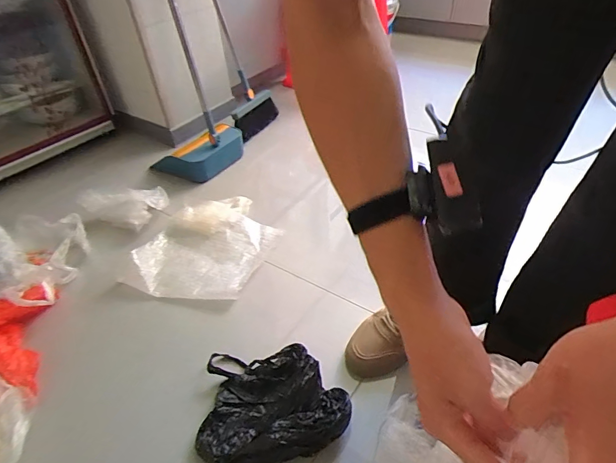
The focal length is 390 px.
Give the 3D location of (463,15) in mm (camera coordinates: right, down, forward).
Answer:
(864, -1192, 2167)

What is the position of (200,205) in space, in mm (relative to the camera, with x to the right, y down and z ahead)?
(-298, -73, 1095)

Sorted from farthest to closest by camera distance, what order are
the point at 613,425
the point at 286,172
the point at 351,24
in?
1. the point at 286,172
2. the point at 351,24
3. the point at 613,425

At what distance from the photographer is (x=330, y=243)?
102.4 cm

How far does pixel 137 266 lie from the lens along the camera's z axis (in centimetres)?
95.8

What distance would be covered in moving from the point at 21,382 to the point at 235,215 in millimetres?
585

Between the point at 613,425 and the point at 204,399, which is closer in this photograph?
the point at 613,425

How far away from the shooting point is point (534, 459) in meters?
0.250

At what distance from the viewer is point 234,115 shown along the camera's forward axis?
1.419 metres

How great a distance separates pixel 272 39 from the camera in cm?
164.0

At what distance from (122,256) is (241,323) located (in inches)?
14.98

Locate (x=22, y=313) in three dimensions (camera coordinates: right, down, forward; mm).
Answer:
(-595, 171, 828)

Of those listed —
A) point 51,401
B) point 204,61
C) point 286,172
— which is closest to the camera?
point 51,401

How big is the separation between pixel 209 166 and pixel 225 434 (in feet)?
2.743

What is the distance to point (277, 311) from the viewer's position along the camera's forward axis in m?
0.885

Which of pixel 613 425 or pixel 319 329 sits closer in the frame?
pixel 613 425

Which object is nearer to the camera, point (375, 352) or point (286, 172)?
point (375, 352)

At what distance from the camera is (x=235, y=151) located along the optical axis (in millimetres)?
1368

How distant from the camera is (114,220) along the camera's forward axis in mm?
1032

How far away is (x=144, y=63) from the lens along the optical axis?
4.517 feet

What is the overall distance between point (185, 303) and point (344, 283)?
1.240 ft

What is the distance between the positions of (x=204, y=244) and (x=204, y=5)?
2.655ft

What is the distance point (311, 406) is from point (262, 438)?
0.325ft
